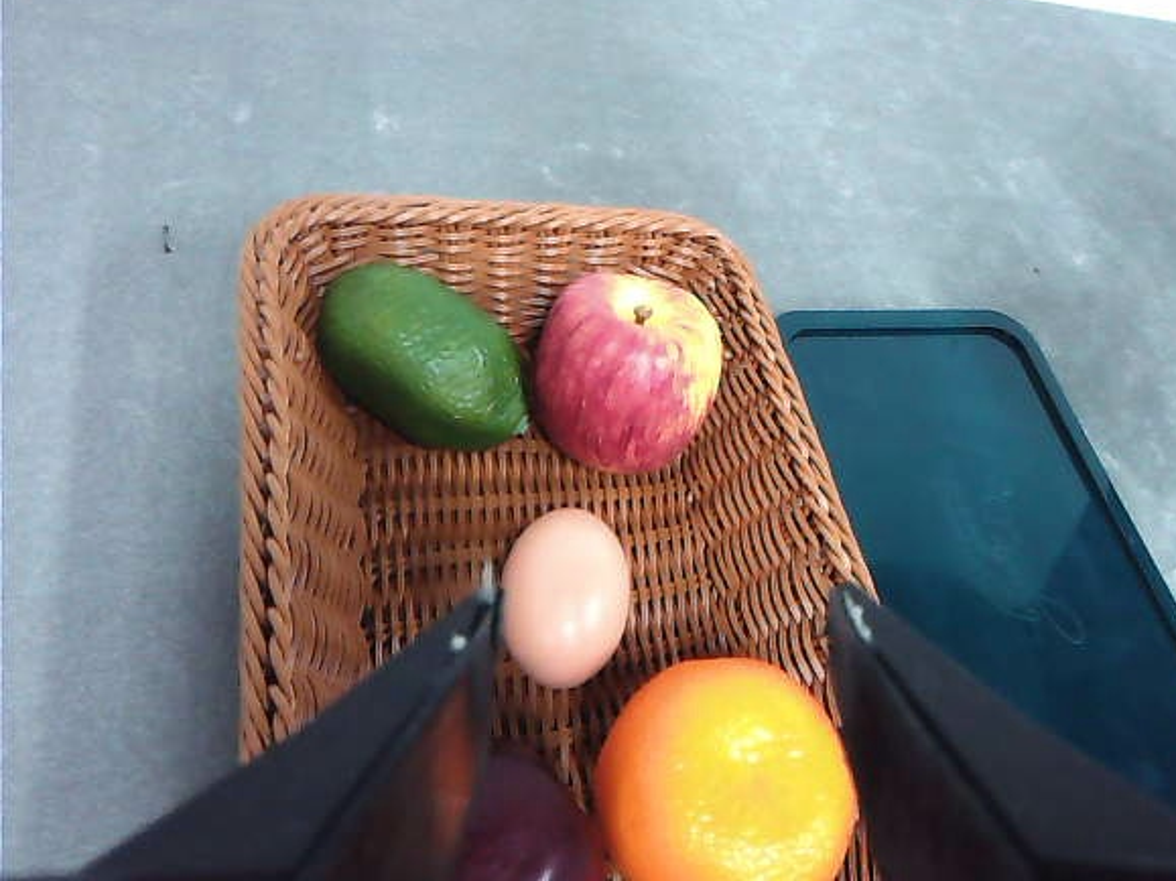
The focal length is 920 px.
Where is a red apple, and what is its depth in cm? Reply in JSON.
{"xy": [630, 354], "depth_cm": 32.4}
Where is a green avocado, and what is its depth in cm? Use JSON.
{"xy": [413, 352], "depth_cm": 32.2}
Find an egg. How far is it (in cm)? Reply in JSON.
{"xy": [565, 577], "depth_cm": 30.2}
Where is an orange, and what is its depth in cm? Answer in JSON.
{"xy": [724, 780], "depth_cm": 25.9}
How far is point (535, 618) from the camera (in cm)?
29.5
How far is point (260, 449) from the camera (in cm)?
28.3
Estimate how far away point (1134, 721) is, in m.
0.391
